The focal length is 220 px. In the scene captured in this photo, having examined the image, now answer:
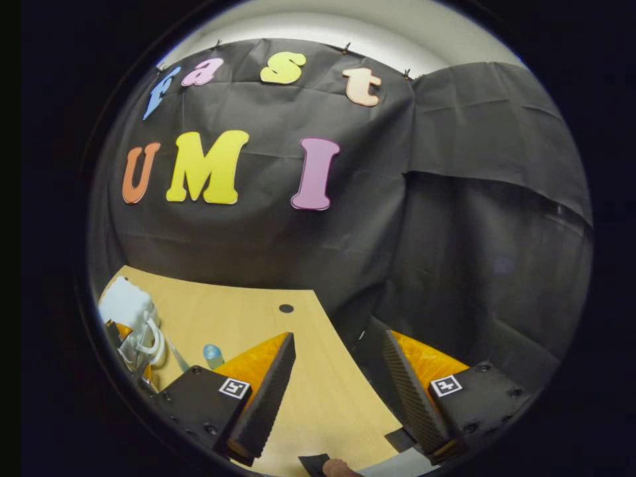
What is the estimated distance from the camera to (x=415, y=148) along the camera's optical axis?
2.750 ft

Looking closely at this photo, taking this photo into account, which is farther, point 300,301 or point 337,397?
point 300,301

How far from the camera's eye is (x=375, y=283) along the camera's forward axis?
3.310 ft

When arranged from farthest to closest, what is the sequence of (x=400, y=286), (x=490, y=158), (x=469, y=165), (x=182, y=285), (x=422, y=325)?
(x=400, y=286), (x=422, y=325), (x=182, y=285), (x=469, y=165), (x=490, y=158)

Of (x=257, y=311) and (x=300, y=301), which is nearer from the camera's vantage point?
(x=257, y=311)

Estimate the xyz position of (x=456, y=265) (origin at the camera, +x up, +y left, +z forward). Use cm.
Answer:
(-12.8, -56.6, 70.6)

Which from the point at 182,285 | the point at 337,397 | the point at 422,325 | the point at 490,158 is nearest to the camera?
the point at 337,397

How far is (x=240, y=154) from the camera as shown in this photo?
2.215 ft

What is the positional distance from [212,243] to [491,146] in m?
1.160

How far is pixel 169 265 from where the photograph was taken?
2.353 ft

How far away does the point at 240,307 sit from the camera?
67.0 centimetres

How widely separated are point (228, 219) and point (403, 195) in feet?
2.592

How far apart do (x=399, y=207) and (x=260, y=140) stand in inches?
27.79

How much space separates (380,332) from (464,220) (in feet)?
2.644

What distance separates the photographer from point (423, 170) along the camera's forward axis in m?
0.810

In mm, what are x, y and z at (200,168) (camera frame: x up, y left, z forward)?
(296, 452, 651)

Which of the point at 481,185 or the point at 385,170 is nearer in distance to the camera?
the point at 481,185

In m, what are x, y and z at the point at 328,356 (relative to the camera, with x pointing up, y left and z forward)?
(-0.369, -0.021, 0.486)

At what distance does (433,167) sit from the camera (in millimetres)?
759

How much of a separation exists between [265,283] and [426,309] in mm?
742

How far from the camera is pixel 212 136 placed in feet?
2.085

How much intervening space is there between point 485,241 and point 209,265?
1.081m

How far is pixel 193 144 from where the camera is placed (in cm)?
62.3
